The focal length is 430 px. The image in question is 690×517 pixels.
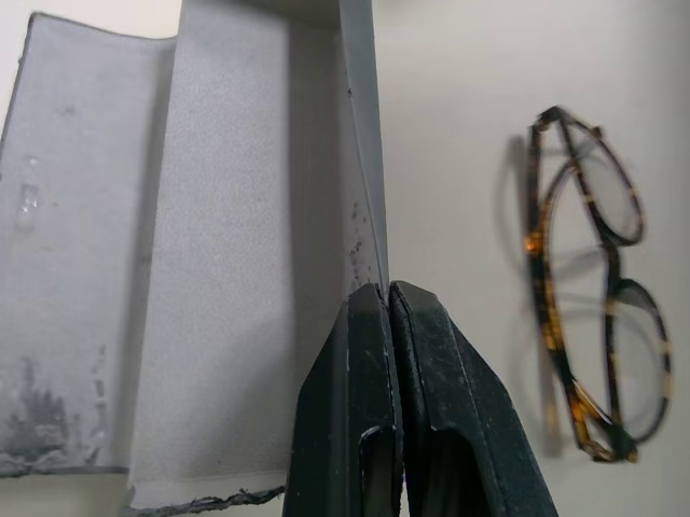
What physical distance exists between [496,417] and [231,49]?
13.1 cm

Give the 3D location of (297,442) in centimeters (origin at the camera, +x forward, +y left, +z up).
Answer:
(5.8, 0.7, -2.5)

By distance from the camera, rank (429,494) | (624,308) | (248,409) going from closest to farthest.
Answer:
(429,494) → (248,409) → (624,308)

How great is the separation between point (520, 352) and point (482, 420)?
9.8 cm

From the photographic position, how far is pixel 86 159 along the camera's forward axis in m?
0.12

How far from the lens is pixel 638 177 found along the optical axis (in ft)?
0.55

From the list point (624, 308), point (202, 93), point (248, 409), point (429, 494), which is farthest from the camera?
point (624, 308)

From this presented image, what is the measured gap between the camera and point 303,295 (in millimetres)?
115

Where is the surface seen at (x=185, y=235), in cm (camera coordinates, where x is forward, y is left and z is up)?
(11.2, 4.2, 0.7)

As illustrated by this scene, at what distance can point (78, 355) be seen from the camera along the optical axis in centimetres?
10.1

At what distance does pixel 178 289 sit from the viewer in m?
0.11

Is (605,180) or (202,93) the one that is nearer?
(202,93)

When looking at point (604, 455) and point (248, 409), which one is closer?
point (248, 409)

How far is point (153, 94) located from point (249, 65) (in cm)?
3.2

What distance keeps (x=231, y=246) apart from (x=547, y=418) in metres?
0.12

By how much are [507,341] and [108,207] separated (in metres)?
0.13

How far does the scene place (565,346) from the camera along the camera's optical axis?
15.0 centimetres

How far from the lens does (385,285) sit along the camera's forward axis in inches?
3.64

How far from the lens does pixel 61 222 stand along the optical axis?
0.11 metres

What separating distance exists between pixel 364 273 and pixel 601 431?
105 mm

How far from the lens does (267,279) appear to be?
11.2 cm

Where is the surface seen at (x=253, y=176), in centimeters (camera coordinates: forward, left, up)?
(12.1, 2.6, 2.4)
